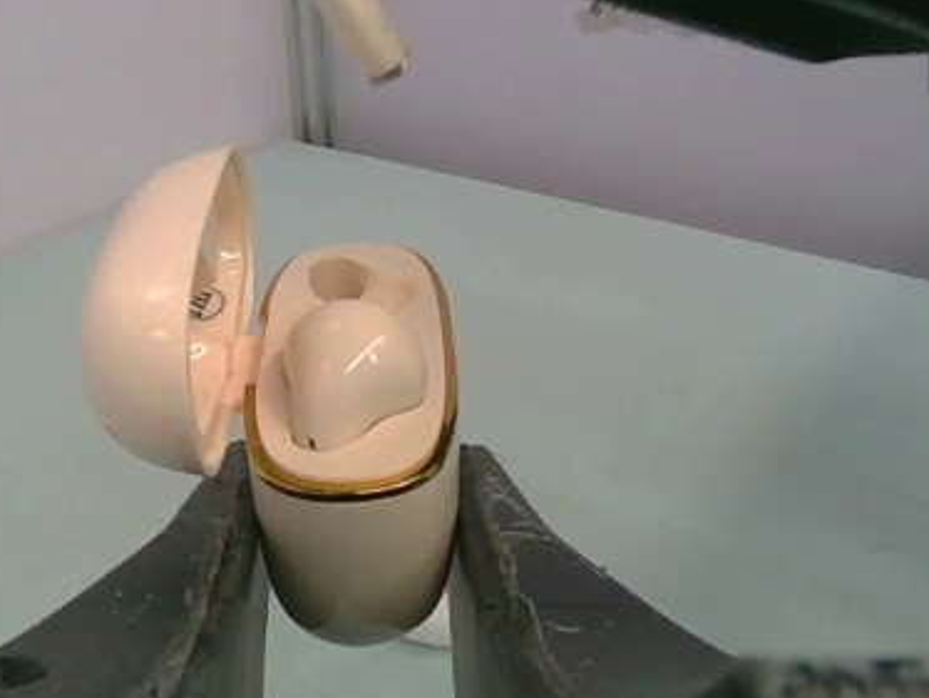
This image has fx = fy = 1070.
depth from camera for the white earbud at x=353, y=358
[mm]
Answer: 108
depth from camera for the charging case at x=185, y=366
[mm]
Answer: 100
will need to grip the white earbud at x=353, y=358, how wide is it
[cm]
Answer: 1.4
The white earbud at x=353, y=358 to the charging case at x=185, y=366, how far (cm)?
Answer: 1.8
